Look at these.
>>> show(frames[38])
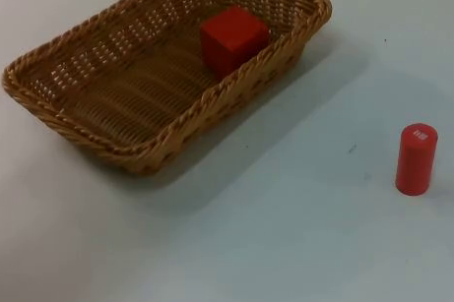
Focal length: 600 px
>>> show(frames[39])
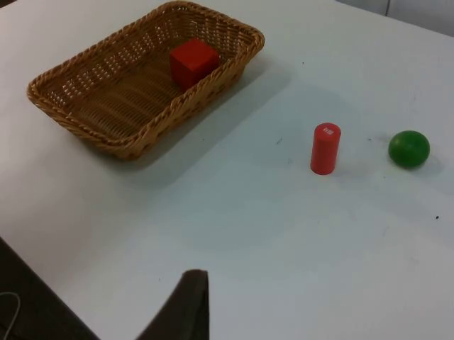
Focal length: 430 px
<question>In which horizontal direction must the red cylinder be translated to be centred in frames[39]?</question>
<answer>Left.</answer>
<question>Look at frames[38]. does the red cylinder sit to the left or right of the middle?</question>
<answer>Right.</answer>
